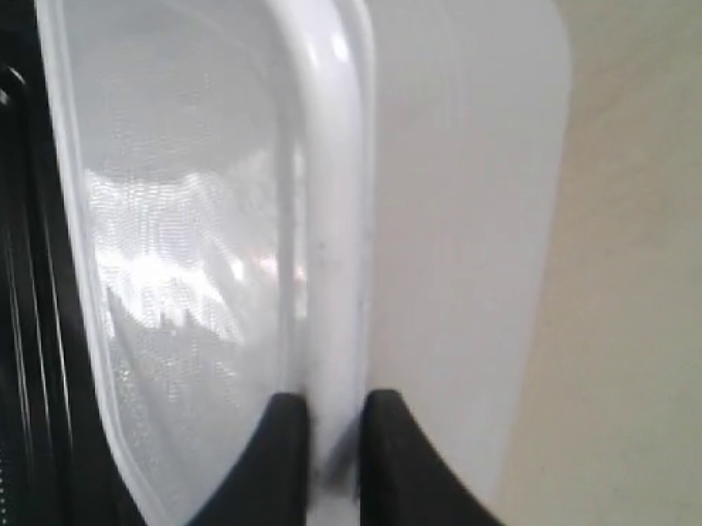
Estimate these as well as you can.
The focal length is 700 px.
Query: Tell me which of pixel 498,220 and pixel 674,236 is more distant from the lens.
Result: pixel 498,220
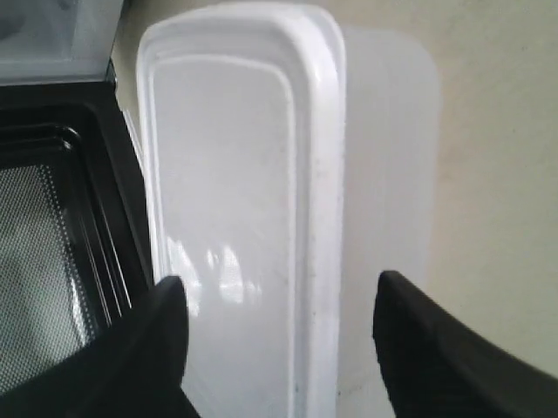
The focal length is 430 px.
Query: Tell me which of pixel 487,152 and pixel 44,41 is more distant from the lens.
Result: pixel 44,41
